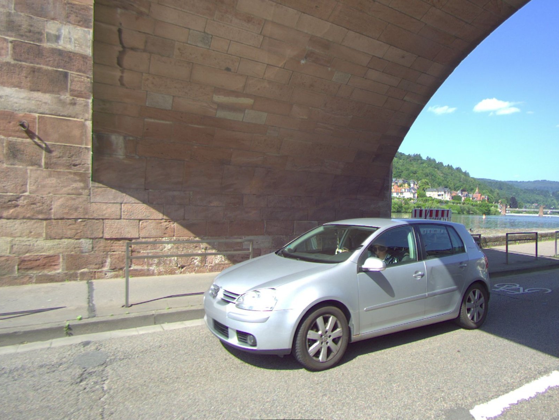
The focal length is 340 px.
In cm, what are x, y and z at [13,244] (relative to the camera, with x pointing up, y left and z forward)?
(-55, 439, 581)

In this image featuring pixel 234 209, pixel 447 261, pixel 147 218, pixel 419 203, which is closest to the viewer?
pixel 447 261

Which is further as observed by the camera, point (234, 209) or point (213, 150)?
point (234, 209)

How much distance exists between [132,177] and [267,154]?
276 cm

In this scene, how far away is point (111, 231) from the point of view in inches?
257

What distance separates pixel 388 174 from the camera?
11.1m

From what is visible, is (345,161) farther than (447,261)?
Yes

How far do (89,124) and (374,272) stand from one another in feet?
16.8

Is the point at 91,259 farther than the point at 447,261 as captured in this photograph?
Yes

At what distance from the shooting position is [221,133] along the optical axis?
22.6ft

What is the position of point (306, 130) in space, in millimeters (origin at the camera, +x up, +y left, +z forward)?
(1702, -611, 7669)

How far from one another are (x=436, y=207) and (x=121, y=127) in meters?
10.4

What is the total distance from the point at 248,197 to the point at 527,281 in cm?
676

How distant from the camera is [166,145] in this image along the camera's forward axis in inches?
259

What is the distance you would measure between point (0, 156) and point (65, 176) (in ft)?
3.00

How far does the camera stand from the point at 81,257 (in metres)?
6.31

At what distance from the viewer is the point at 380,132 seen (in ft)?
28.0

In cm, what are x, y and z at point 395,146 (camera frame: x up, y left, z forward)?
(162, -309, 906)

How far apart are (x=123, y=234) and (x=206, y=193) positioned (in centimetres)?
177

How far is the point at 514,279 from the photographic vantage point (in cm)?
824

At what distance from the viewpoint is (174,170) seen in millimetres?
6891

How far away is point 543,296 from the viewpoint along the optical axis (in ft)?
21.1

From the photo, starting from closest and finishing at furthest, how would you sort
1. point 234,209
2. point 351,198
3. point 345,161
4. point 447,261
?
point 447,261, point 234,209, point 345,161, point 351,198
